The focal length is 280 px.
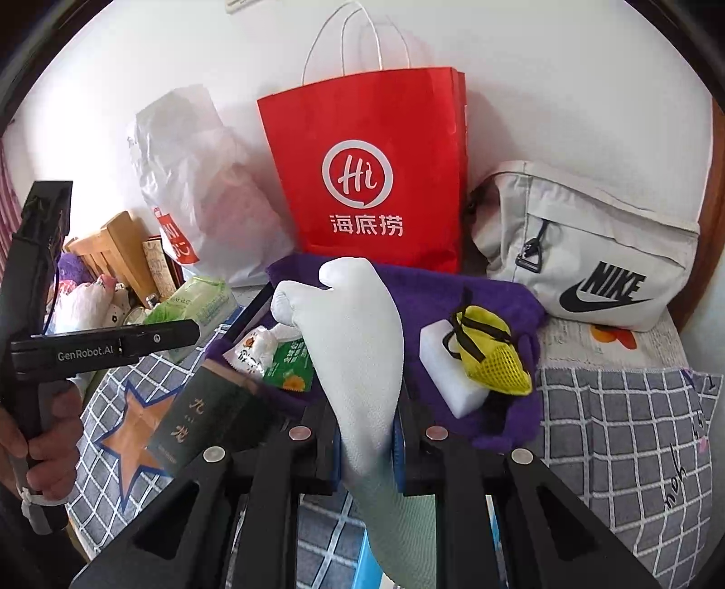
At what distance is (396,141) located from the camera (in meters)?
0.247

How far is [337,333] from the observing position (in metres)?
0.110

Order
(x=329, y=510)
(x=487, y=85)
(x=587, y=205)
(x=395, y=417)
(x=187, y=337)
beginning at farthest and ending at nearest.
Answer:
(x=487, y=85), (x=587, y=205), (x=329, y=510), (x=187, y=337), (x=395, y=417)

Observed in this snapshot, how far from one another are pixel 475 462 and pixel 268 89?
0.511 meters

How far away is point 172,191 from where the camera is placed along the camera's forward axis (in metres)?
0.274

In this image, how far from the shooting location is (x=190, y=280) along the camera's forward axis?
207mm

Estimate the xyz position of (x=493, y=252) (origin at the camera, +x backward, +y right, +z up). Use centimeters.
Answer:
(-31.8, 15.6, 7.0)

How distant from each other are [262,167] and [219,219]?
0.544 ft

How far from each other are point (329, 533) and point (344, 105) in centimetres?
39.9

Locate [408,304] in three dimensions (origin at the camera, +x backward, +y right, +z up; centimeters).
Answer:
(-34.3, 4.9, 0.5)

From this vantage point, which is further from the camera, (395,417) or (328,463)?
(395,417)

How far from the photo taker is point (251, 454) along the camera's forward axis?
71 mm

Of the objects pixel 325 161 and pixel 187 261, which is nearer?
pixel 325 161

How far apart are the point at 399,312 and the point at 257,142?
37.9 centimetres

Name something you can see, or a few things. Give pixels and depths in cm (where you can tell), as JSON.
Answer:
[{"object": "yellow mesh pouch", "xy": [494, 358]}, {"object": "purple towel", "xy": [498, 295], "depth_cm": 30.4}, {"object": "checked grey bedspread", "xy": [625, 435]}, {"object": "white sock", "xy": [358, 345], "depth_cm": 10.8}]

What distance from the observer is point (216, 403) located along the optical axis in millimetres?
208

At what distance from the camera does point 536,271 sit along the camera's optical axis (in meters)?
0.275

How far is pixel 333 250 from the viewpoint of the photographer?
38.2cm
